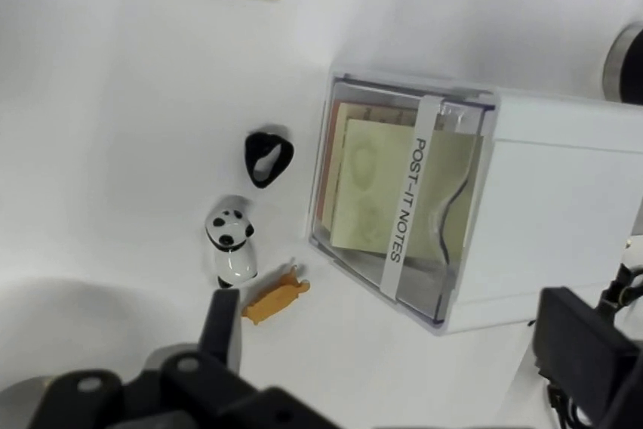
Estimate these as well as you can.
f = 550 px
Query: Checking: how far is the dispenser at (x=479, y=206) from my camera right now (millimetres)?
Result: 231 mm
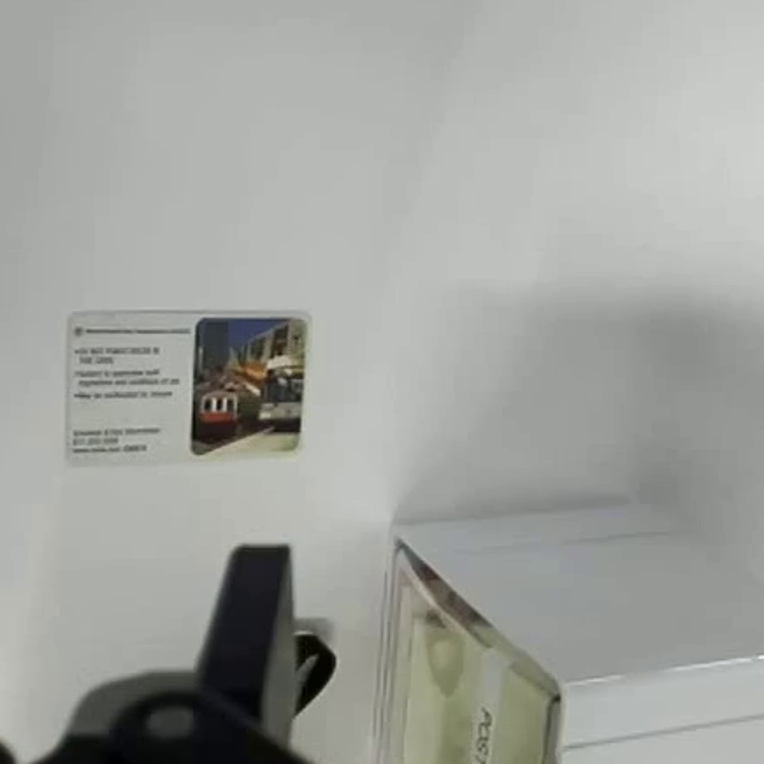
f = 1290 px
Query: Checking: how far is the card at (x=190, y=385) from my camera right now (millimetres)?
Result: 446 mm
